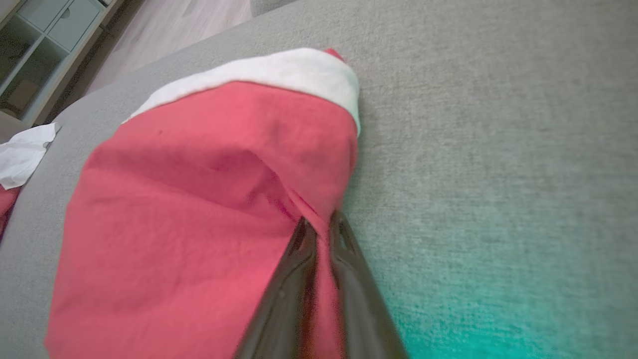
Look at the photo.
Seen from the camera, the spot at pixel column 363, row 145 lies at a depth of 0.114 meters.
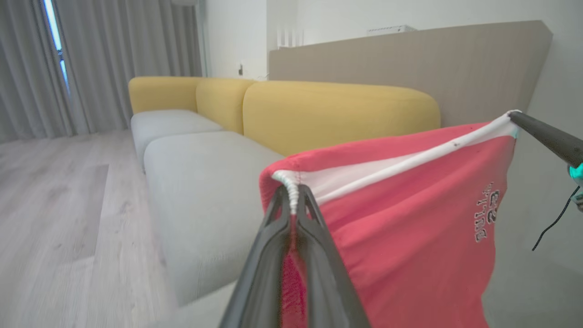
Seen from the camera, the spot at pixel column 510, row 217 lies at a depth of 0.878 meters.
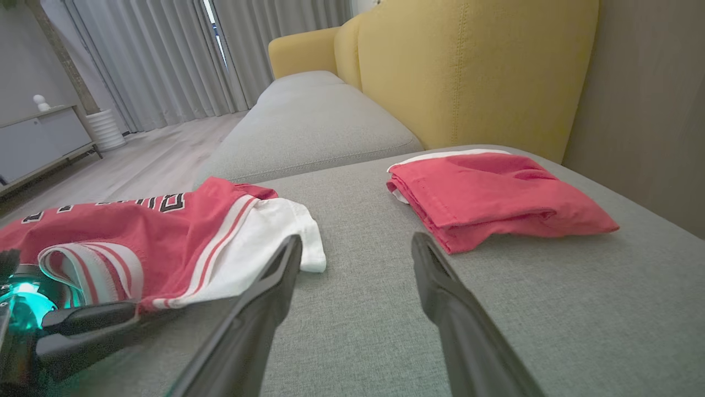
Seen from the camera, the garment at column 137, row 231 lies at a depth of 0.240 meters.
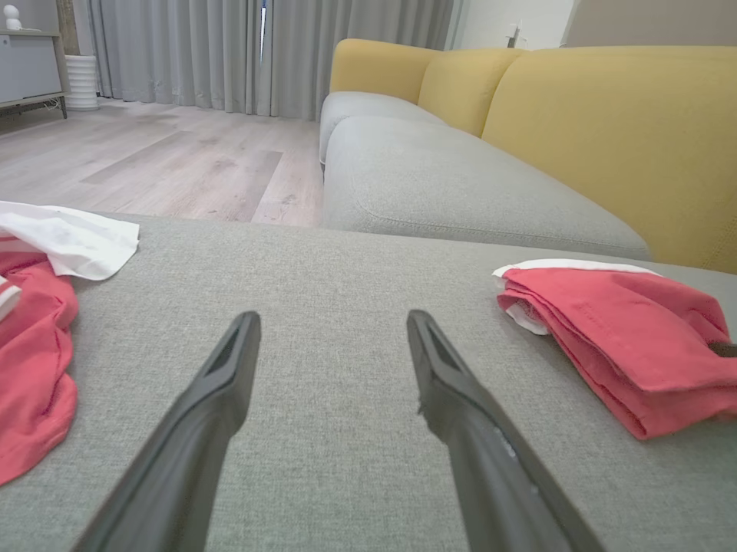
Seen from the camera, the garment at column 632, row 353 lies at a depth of 0.213 meters.
